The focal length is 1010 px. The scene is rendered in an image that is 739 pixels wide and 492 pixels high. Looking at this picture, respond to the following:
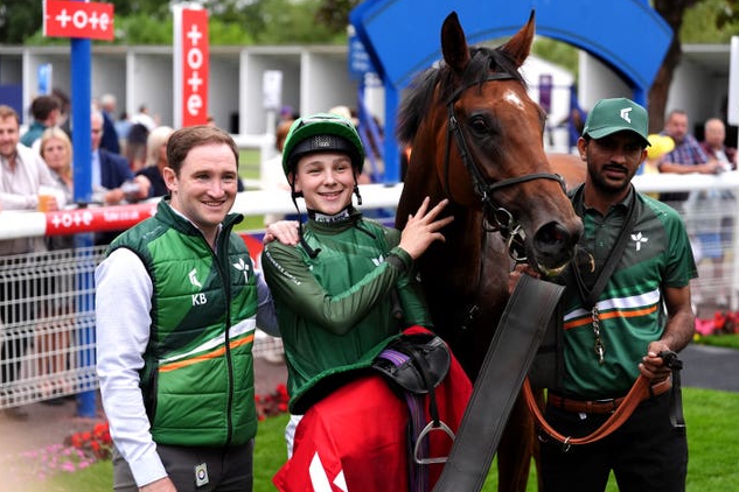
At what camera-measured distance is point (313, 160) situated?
286 centimetres

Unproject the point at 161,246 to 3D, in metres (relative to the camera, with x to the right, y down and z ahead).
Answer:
(-0.55, 0.00, 2.66)

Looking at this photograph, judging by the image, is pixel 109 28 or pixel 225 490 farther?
pixel 109 28

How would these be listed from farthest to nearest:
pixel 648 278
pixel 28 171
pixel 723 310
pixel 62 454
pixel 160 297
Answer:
pixel 723 310
pixel 28 171
pixel 62 454
pixel 648 278
pixel 160 297

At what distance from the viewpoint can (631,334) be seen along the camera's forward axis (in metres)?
3.09

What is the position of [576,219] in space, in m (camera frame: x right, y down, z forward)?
(0.55, -0.07, 2.69)

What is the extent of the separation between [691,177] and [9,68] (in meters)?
30.9

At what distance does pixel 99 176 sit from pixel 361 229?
499 centimetres

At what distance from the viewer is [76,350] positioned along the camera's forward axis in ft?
17.8

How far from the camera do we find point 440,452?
9.00 feet

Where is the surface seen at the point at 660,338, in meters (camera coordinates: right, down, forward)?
(0.91, 0.29, 3.16)

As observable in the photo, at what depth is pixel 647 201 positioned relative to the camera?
3.24 m

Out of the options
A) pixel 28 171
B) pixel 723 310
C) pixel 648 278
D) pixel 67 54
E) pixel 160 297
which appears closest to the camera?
pixel 160 297

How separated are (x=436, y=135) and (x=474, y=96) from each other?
29cm

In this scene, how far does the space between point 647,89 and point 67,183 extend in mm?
4695

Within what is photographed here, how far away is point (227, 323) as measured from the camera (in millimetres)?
2774

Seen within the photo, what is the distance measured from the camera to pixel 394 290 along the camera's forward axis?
2.96m

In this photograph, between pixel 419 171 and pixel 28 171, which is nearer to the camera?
pixel 419 171

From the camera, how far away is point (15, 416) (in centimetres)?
574

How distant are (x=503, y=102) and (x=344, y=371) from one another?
95 centimetres

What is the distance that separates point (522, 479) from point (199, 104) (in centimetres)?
381

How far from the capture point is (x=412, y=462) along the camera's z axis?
2690mm

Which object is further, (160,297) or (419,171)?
(419,171)
